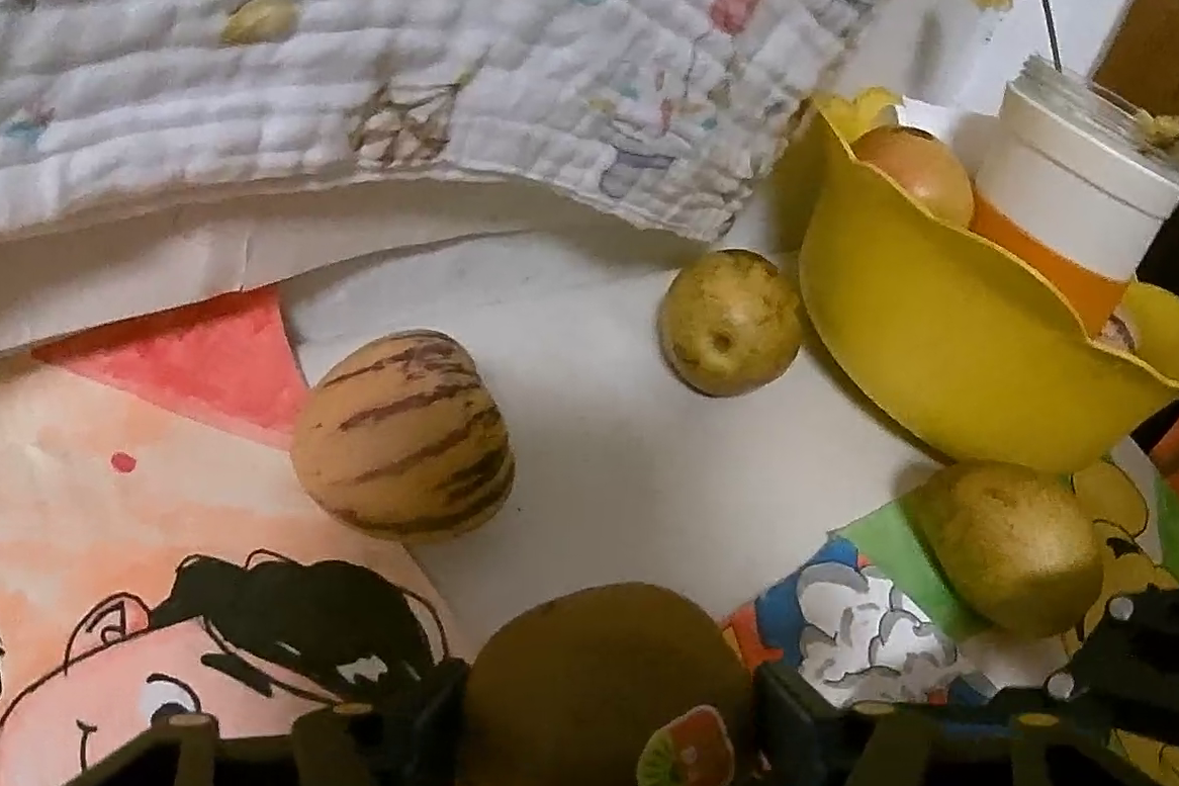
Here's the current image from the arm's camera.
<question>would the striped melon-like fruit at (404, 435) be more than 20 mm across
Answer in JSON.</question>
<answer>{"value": true}</answer>
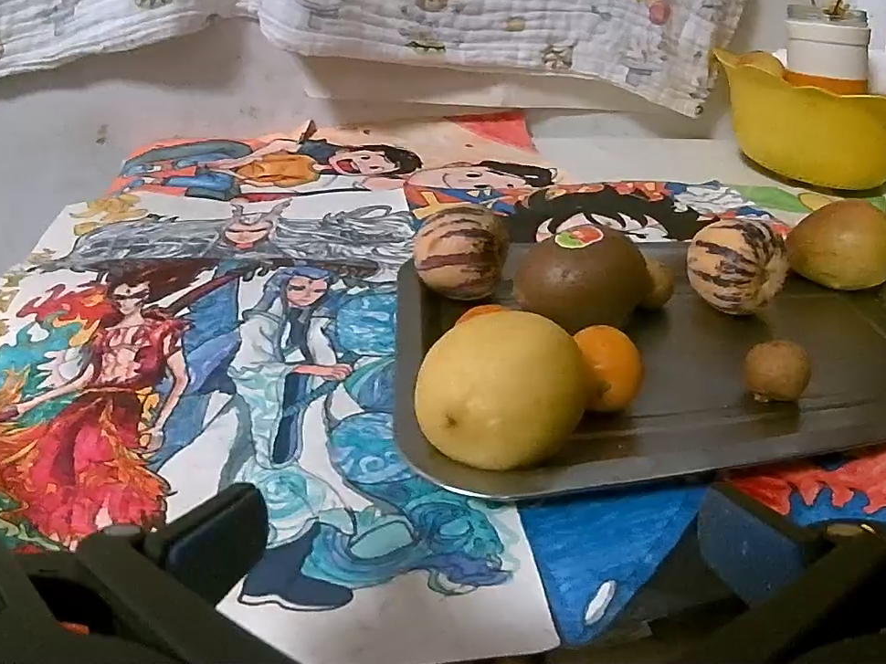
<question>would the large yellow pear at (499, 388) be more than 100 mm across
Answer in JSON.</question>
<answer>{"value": false}</answer>
